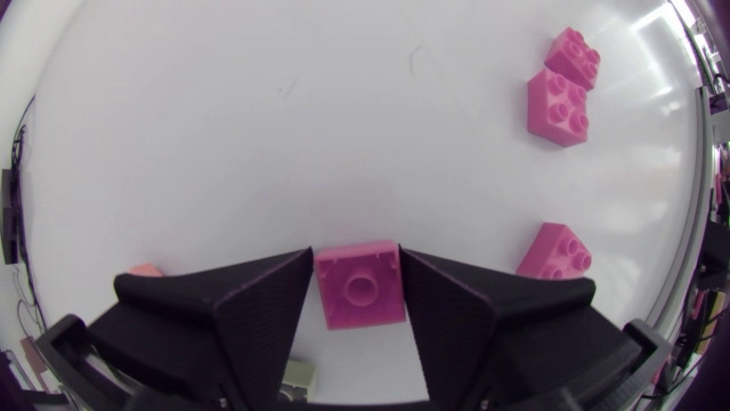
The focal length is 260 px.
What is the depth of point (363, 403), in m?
0.110
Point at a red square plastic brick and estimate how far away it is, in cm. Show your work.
Position in the image: (359, 299)
Opposite edges: (319, 291), (401, 280)
Apparent size = √((401 - 319)² + (291 - 280)²) = 83 px
Actual size ≈ 3.2 cm
Distance = focal length · actual size / apparent size = 260 · 3.2 / 83 = 10.0 cm
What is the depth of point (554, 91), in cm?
9.3
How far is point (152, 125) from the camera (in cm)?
12.5
